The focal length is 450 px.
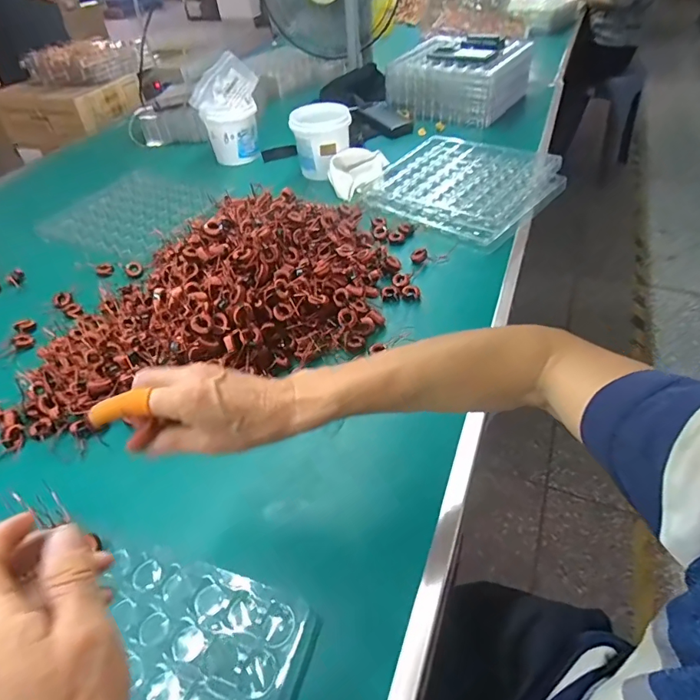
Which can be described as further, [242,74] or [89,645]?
[242,74]

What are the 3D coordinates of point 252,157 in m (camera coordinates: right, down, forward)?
(-0.228, -0.448, 1.058)

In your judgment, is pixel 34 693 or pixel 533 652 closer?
pixel 34 693

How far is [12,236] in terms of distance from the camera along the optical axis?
867mm

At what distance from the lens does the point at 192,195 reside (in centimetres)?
93.9

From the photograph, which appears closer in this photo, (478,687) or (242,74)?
(478,687)

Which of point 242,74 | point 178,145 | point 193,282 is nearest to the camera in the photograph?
point 193,282

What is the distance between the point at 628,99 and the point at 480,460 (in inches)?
71.04

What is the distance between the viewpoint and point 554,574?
1.048 metres

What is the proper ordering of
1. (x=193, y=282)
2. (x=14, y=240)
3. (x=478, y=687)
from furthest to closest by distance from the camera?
1. (x=14, y=240)
2. (x=193, y=282)
3. (x=478, y=687)

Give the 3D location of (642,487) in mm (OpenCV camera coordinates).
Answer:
(178, 83, 276)

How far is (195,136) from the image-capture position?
1.179 m

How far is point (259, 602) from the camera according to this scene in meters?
0.390

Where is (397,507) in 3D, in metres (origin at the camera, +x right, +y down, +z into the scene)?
(0.049, 0.162, 0.466)

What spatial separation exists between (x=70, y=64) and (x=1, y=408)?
1343mm

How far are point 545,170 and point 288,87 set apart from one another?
0.887 meters

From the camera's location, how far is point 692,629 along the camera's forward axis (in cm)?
22.4

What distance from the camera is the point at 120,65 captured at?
147.4cm

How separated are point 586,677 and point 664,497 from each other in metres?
0.267

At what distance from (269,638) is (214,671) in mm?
46

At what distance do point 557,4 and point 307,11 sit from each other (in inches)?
35.15

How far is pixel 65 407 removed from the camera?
0.546 metres

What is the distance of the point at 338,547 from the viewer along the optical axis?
45.9 centimetres
